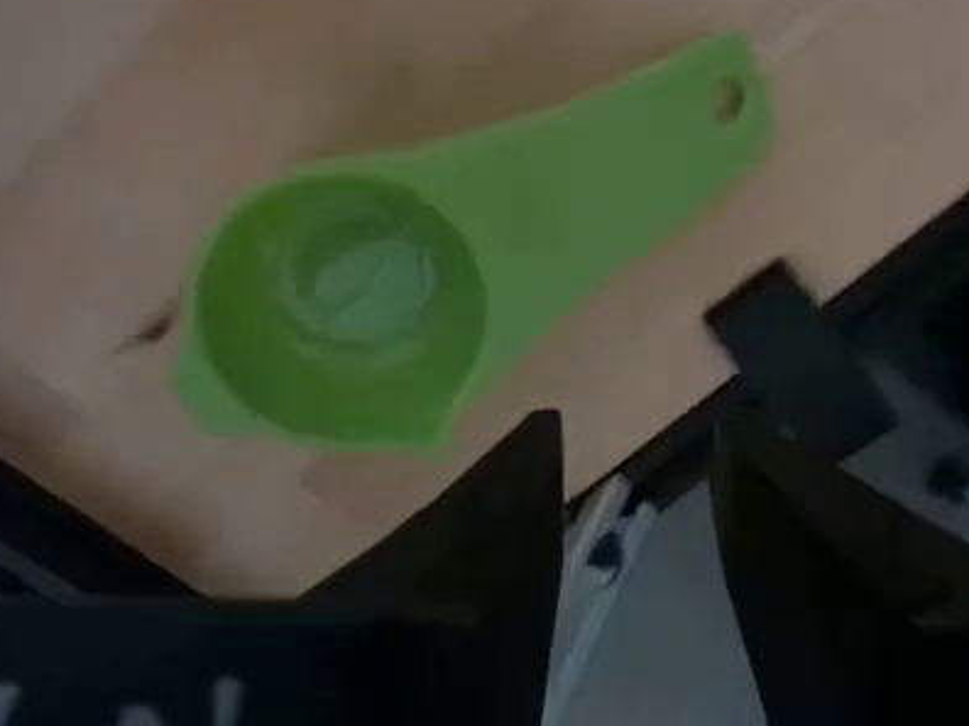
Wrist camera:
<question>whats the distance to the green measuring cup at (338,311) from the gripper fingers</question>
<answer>107 millimetres.</answer>
